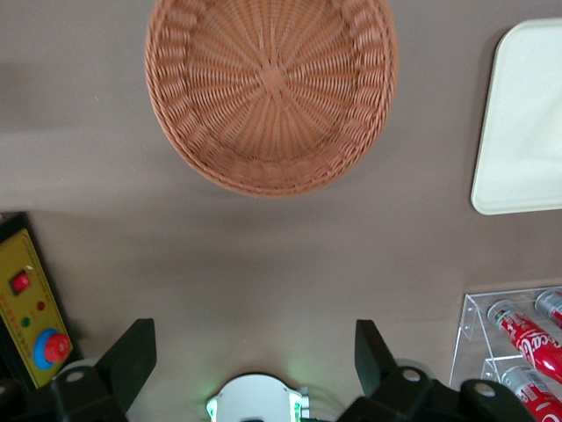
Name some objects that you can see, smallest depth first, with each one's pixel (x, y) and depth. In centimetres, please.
round wicker basket: [261, 98], 44.4 cm
yellow control box: [36, 342], 49.3 cm
red Coca-Cola bottle: [543, 352], 49.7 cm
white plastic tray: [519, 167], 51.4 cm
red Coca-Cola bottle: [522, 381], 57.9 cm
clear acrylic box: [482, 351], 65.9 cm

